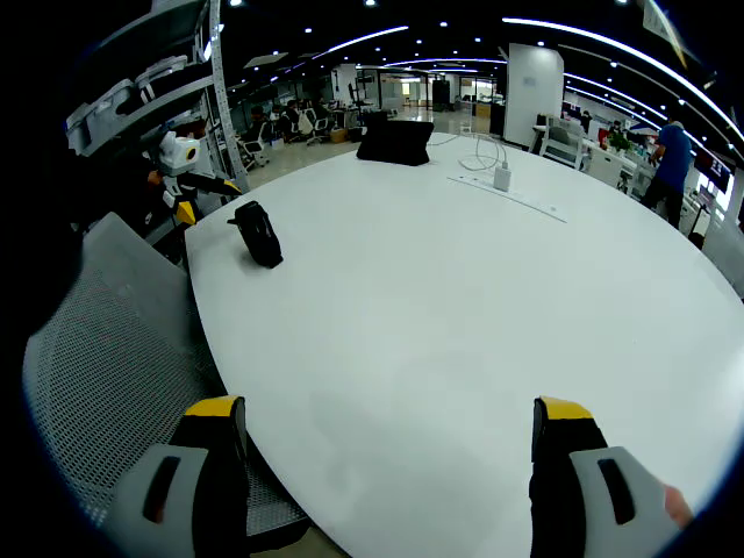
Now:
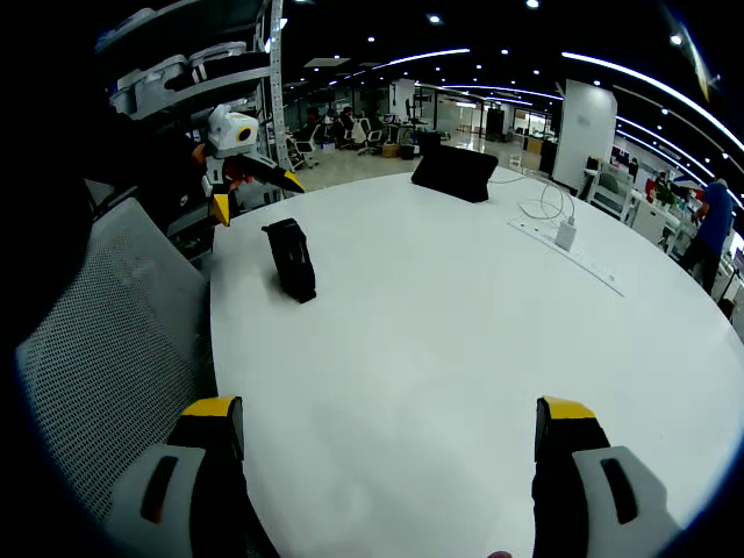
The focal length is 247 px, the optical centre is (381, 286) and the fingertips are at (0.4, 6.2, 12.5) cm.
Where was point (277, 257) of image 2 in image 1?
[245, 235]
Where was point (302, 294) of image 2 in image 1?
[272, 261]
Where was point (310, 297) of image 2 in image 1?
[278, 262]
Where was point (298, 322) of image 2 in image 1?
[274, 294]
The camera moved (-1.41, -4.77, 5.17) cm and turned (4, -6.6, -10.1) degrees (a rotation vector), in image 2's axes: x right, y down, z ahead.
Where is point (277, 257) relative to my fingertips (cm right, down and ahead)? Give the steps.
Match in image 1: (245, 235)
Lens distortion: too large to triangulate
Estimated depth: about 28.9 cm
Right of the camera: about -13.1 cm
Down from the camera: about -3.6 cm
Offset = (right, down, depth) - fingertips = (-13.1, -3.6, 28.9) - (0.4, 6.2, 12.5) = (-13.5, -9.8, 16.4) cm
Between the fingers? no
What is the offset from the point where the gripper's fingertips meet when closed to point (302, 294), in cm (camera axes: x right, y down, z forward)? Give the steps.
Match in image 1: (272, 261)
Lens distortion: too large to triangulate
Estimated depth: about 30.1 cm
Right of the camera: about -9.9 cm
Down from the camera: about 1.1 cm
Offset = (right, down, depth) - fingertips = (-9.9, 1.1, 30.1) - (0.4, 6.2, 12.5) = (-10.3, -5.1, 17.6) cm
Between the fingers? no
